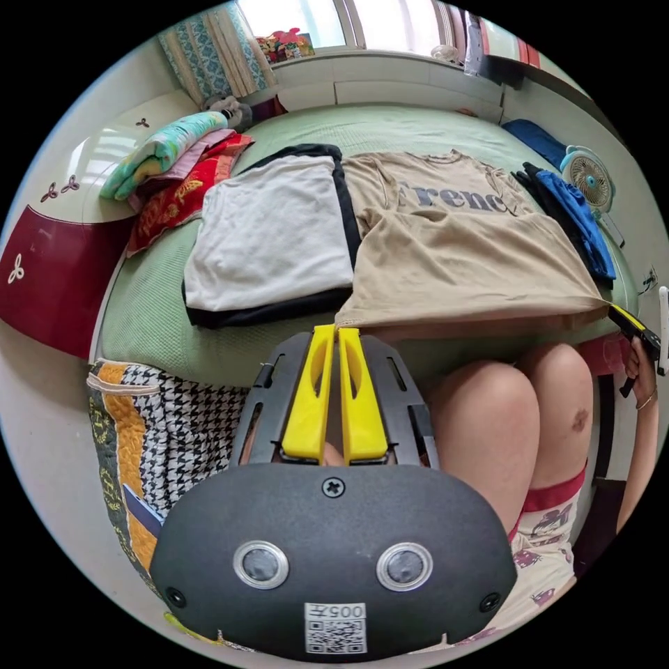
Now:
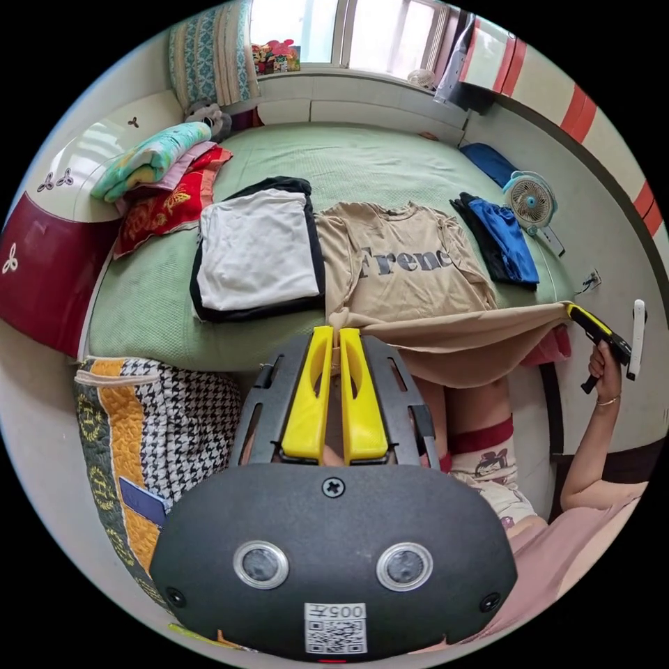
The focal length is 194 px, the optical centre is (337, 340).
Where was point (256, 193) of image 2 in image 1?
[271, 162]
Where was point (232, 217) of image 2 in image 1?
[240, 193]
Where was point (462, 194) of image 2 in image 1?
[525, 165]
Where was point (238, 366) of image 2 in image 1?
[246, 382]
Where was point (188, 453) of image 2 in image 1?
[193, 472]
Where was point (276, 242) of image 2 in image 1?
[293, 216]
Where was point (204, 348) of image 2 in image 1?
[205, 358]
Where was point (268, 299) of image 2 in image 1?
[281, 293]
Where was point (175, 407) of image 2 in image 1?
[178, 422]
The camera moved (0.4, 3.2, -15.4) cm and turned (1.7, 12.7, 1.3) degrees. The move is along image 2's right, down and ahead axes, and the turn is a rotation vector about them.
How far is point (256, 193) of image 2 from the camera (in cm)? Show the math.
Match in image 1: (271, 162)
Lens distortion: too large to triangulate
Depth ~ 45.3 cm
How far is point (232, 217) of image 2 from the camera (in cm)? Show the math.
Match in image 1: (240, 193)
Lens distortion: too large to triangulate
Depth ~ 43.3 cm
